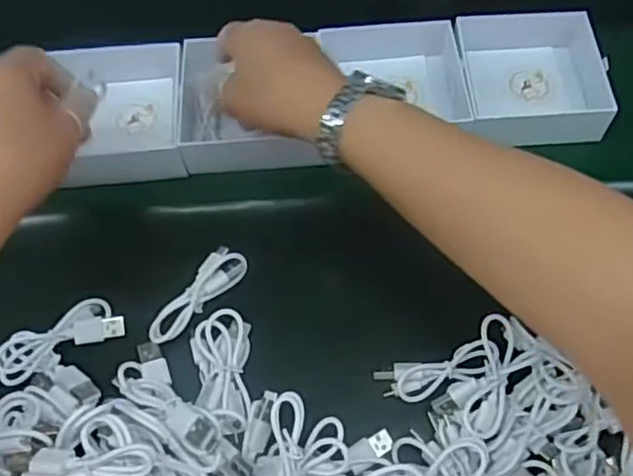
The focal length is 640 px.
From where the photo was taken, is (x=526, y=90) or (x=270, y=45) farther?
(x=526, y=90)

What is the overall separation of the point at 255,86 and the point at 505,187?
16.7 cm

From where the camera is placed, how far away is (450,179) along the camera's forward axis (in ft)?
0.98

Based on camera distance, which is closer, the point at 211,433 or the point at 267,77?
the point at 211,433

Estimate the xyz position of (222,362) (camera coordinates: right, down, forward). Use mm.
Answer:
(-55, 72, 378)

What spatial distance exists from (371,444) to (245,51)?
23.8cm

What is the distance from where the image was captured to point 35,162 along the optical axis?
0.33m

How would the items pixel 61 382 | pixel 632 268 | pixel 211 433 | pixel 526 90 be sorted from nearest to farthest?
pixel 632 268, pixel 211 433, pixel 61 382, pixel 526 90

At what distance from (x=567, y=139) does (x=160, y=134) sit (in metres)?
0.30

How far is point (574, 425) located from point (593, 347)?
114 millimetres

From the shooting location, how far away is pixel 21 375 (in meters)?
0.38

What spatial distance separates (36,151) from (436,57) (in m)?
0.31

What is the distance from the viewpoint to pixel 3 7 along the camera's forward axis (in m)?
1.05

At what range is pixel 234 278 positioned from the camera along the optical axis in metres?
0.41

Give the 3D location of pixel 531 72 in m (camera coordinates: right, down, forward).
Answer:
(0.167, -0.128, 0.496)

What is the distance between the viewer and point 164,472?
33.6 centimetres

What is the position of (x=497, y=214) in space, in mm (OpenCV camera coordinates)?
(81, -11, 285)

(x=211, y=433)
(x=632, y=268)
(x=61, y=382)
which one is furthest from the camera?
(x=61, y=382)

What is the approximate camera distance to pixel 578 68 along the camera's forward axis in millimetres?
493

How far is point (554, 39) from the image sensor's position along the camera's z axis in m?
0.51

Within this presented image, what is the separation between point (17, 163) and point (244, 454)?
0.617 ft

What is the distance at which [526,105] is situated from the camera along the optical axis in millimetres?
476

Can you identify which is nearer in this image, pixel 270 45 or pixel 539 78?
pixel 270 45
